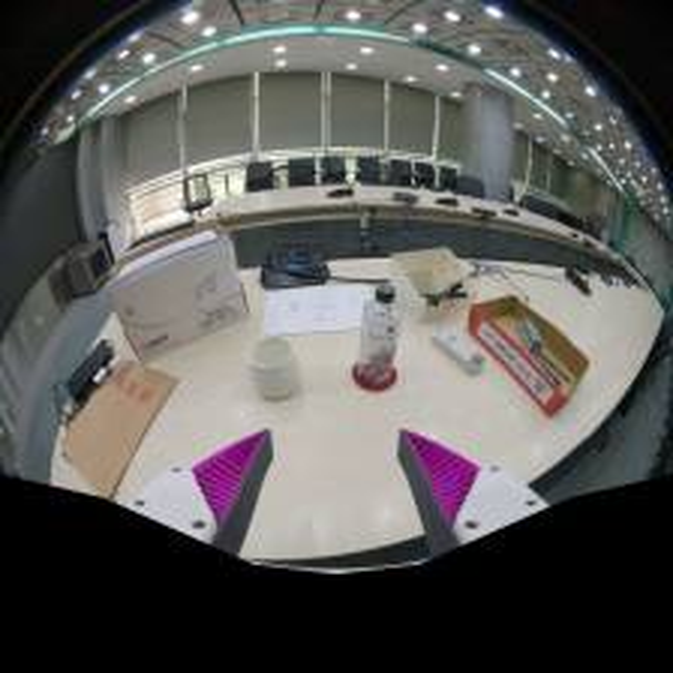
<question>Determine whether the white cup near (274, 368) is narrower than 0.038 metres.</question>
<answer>no</answer>
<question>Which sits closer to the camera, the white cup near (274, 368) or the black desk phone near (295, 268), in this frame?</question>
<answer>white cup</answer>
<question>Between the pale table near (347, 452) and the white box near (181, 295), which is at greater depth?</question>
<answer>white box</answer>
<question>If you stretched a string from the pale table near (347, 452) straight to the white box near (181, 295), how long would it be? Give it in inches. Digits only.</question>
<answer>18.3</answer>
